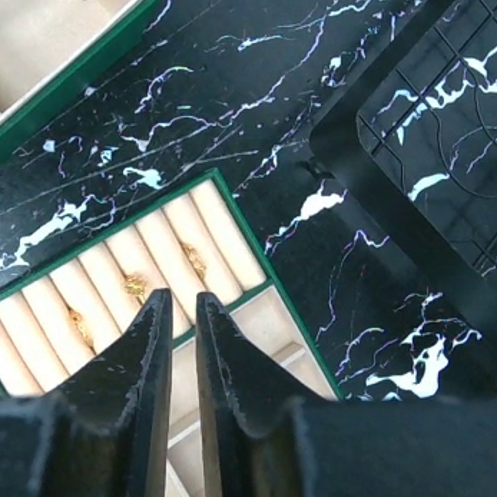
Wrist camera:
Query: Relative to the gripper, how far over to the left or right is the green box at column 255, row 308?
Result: 3.9 cm to the right, roughly.
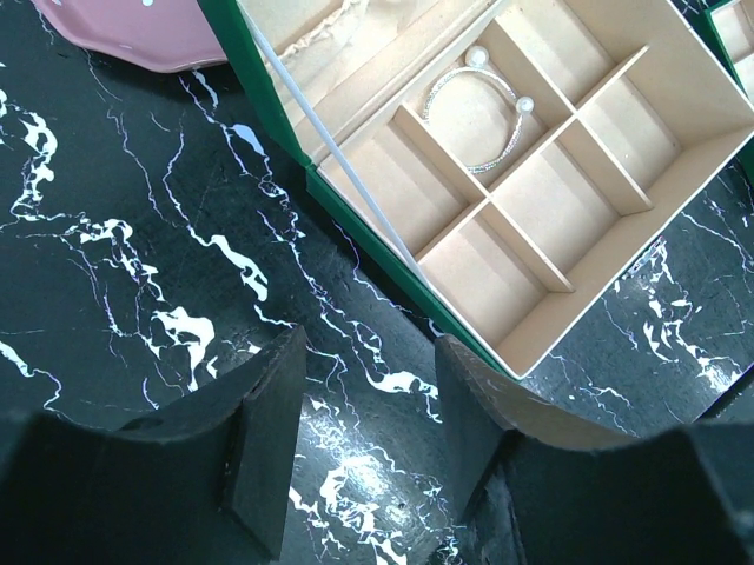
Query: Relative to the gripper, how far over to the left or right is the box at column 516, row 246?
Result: 9.3 cm to the right, roughly.
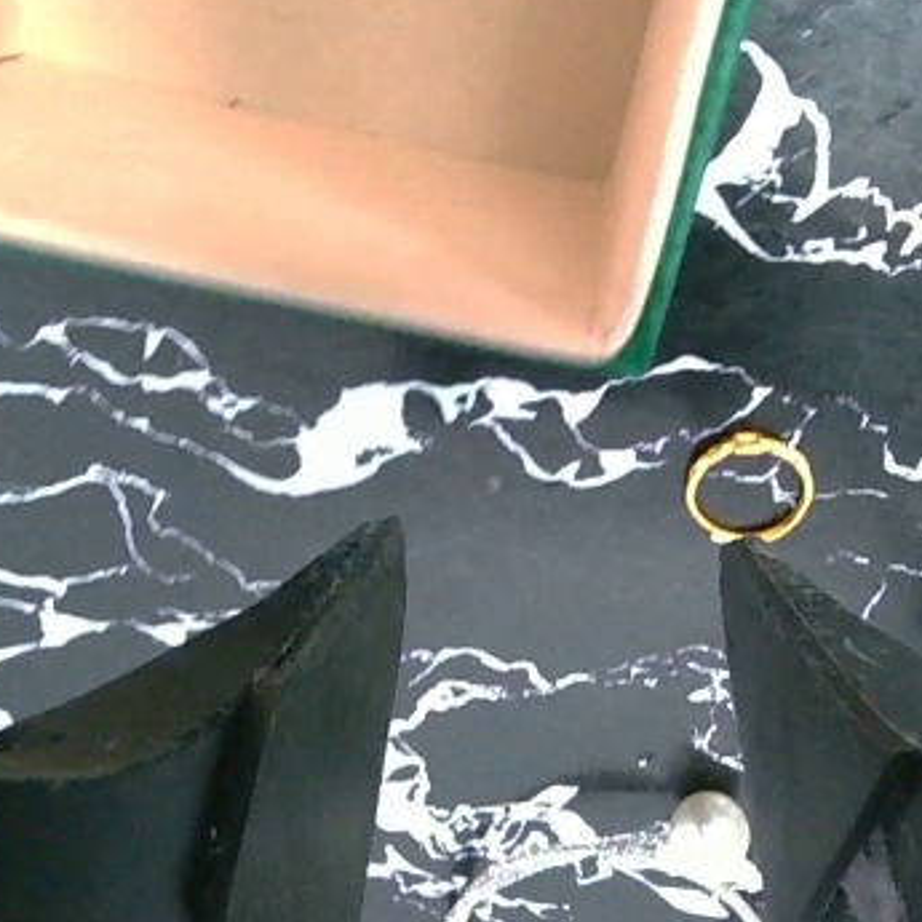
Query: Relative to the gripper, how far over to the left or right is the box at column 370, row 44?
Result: 2.7 cm to the left, roughly.
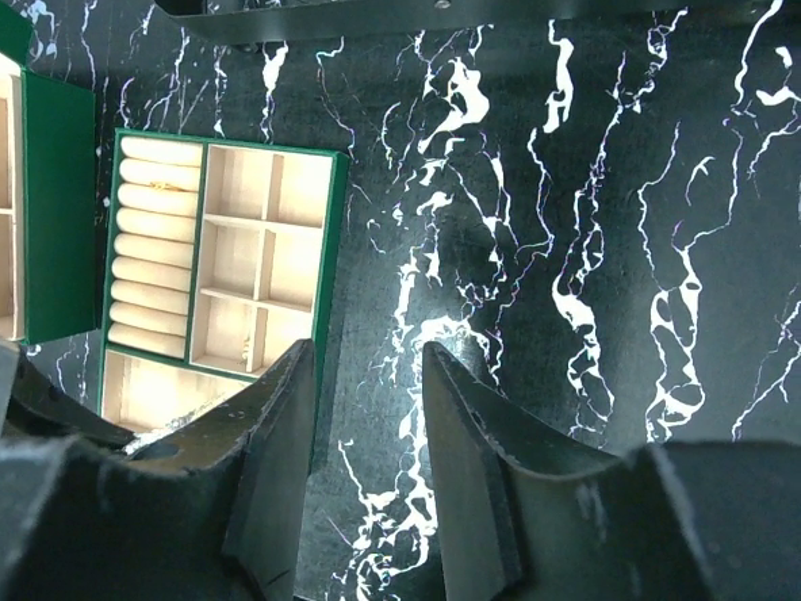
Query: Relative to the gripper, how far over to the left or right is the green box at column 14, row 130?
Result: 21.5 cm to the left, roughly.
